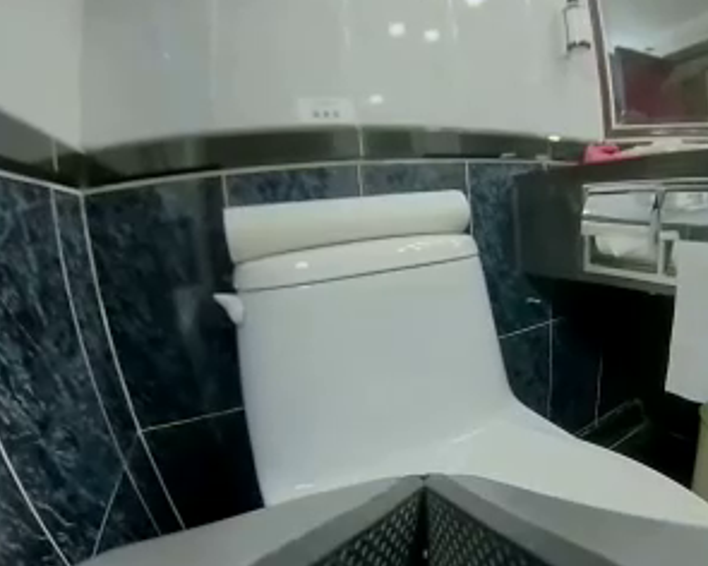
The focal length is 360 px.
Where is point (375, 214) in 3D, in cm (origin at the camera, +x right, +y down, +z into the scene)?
(3.4, -11.4, 59.6)

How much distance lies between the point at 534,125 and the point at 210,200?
70.1 centimetres

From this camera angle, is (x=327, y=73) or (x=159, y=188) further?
(x=327, y=73)

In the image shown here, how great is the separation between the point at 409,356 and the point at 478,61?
63.6 cm

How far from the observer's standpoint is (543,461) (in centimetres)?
37.0

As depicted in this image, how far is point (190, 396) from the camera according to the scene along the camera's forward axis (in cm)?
60.6

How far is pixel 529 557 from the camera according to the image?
0.057 m

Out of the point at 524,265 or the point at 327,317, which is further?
the point at 524,265

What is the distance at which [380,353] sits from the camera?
46.8 cm

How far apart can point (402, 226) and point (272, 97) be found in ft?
1.017

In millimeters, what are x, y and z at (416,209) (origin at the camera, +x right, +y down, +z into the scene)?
(105, -128, 614)

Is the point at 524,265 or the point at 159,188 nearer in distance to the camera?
the point at 159,188

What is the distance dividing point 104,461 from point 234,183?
0.448m

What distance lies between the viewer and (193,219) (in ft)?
1.880

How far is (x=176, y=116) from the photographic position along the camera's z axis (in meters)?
0.542

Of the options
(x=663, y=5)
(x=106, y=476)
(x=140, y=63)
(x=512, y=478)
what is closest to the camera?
(x=512, y=478)

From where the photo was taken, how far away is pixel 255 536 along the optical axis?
75 mm

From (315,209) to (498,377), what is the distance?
404 mm

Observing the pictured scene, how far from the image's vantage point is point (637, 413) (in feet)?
3.179

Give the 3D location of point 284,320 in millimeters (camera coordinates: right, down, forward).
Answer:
(-87, 46, 454)

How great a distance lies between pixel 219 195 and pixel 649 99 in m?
1.072

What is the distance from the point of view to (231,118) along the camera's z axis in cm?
56.7

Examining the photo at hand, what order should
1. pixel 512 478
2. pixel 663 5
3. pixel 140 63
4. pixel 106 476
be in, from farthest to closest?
pixel 663 5, pixel 140 63, pixel 106 476, pixel 512 478
